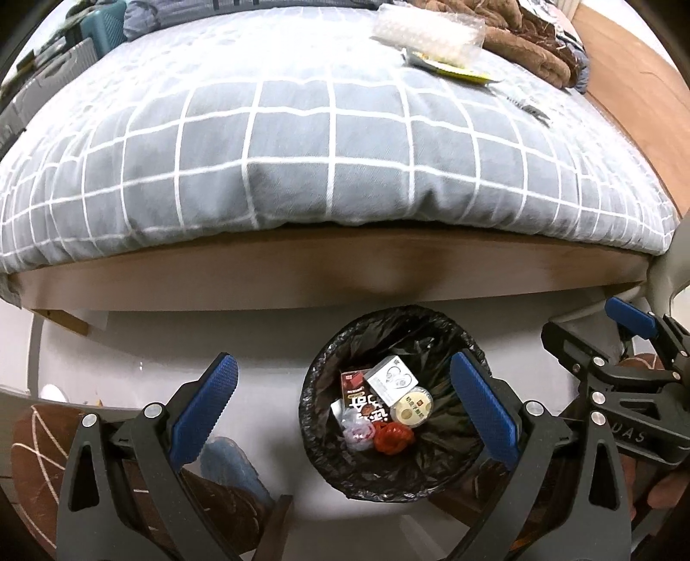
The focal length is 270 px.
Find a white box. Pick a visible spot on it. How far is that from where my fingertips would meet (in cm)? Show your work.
Where the fingertips would meet: pixel (342, 352), depth ≈ 13.1 cm
White box: pixel (389, 378), depth ≈ 45.0 cm
Forward = object depth - fingertip depth = 45.0 - 13.1 = 31.9 cm
Right of the fingertips ≈ 8.3 cm
Down from the fingertips ≈ 13.6 cm
Total distance = √(forward² + right² + down²) = √(31.9² + 8.3² + 13.6²) = 35.7 cm
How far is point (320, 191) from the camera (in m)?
0.14
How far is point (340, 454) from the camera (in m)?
0.33
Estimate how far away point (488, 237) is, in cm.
23.3
